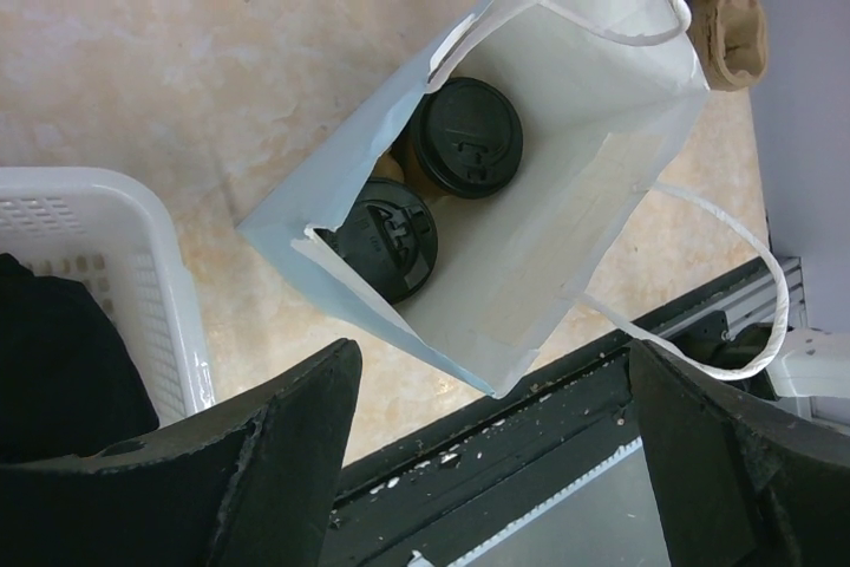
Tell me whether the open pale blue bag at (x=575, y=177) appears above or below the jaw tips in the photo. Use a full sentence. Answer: In the photo, the open pale blue bag at (x=575, y=177) is above the jaw tips.
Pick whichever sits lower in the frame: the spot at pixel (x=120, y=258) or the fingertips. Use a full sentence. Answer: In the frame, the fingertips appear lower than the spot at pixel (x=120, y=258).
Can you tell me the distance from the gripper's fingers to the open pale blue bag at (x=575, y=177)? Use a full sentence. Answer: The separation between the fingertips and the open pale blue bag at (x=575, y=177) measures 192 mm.
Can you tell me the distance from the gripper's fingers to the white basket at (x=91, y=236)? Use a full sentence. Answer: The separation between the fingertips and the white basket at (x=91, y=236) measures 338 mm.
